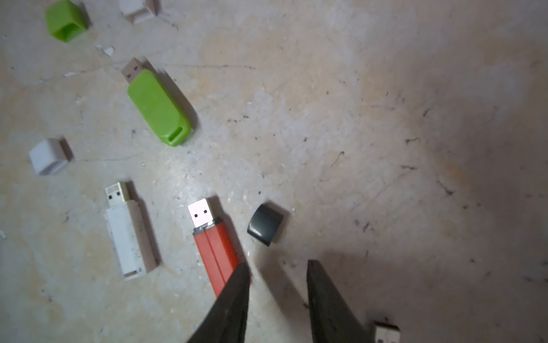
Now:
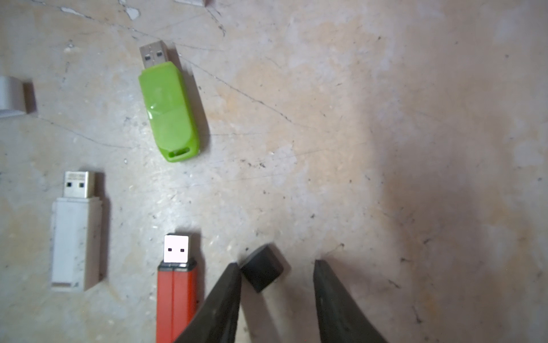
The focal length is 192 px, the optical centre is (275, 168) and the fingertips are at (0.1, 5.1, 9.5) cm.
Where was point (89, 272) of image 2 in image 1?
[146, 258]
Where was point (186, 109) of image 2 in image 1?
[169, 99]
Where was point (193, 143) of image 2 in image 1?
[183, 122]
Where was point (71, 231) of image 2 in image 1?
[123, 230]
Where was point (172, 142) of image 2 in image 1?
[167, 129]
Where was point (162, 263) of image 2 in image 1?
[195, 229]
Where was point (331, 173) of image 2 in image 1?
[307, 94]
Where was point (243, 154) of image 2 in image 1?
[227, 115]
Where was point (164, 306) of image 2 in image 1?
[209, 262]
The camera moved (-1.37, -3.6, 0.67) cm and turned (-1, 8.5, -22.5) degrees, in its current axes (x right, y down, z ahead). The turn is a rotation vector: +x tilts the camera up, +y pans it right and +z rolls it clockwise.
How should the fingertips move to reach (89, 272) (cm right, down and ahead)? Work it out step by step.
Match in image 1: (146, 258)
Lens distortion: small
Without the rotation = (146, 258) rotated by (1, -8.5, 22.5) degrees = (72, 197)
Disparity in y = 197 - 272 = -75 px
Pixels from centre = 197 - 168 = 29 px
Depth = (focal length * move down - pixels from centre * move ahead) / disparity = (192 * (-3.6) - 29 * 0.67) / (-75) = (-691.2 - 19.43) / (-75) = -710.63 / (-75) = 9.5 cm
Right of the camera: about -9.2 cm
Down from the camera: about 4.8 cm
Offset = (right, down, depth) - fingertips = (-9.2, 4.8, 9.5) - (0.1, 5.1, 9.5) = (-9.3, -0.3, 0.0) cm
Between the fingers? no
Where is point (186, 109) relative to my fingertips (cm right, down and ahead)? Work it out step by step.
Match in image 1: (169, 99)
Lens distortion: small
Without the rotation = (169, 99) rotated by (1, -8.5, 22.5) degrees = (168, 44)
Disparity in y = 44 - 109 = -65 px
Pixels from centre = 44 - 168 = -124 px
Depth = (focal length * move down - pixels from centre * move ahead) / disparity = (192 * (-3.6) - (-124) * 0.67) / (-65) = (-691.2 - (-83.08)) / (-65) = -608.12 / (-65) = 9.4 cm
Right of the camera: about -4.4 cm
Down from the camera: about -2.7 cm
Offset = (right, down, depth) - fingertips = (-4.4, -2.7, 9.4) - (0.1, 5.1, 9.5) = (-4.5, -7.8, -0.1) cm
Between the fingers? no
